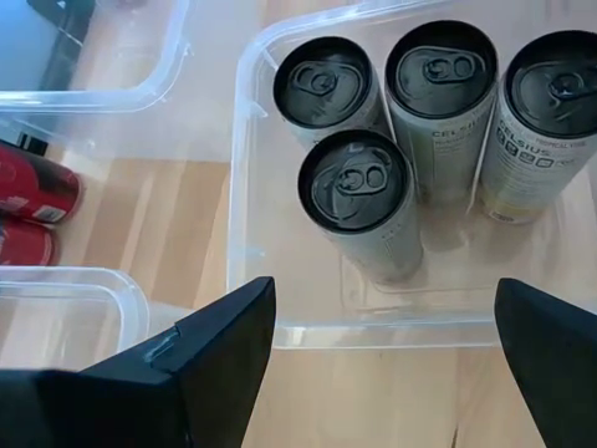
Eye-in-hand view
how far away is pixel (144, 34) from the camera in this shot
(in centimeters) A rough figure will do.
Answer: about 51 centimeters
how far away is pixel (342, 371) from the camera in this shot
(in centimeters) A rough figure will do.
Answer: about 33 centimeters
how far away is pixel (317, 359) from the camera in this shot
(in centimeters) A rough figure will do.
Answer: about 34 centimeters
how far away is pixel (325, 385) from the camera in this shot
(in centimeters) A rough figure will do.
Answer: about 33 centimeters
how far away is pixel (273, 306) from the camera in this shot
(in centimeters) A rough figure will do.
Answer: about 10 centimeters
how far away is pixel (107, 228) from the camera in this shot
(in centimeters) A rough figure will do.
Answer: about 44 centimeters
